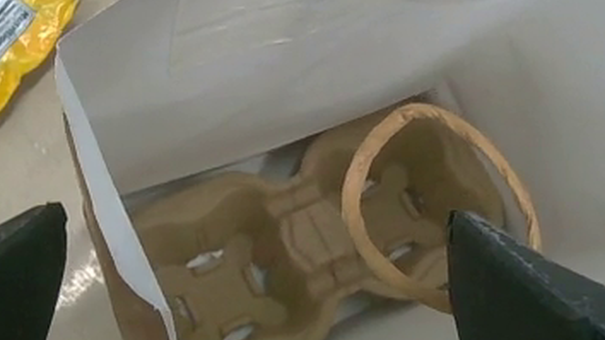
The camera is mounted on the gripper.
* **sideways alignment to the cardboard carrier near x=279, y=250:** 4mm to the right
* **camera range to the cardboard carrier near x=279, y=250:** 356mm
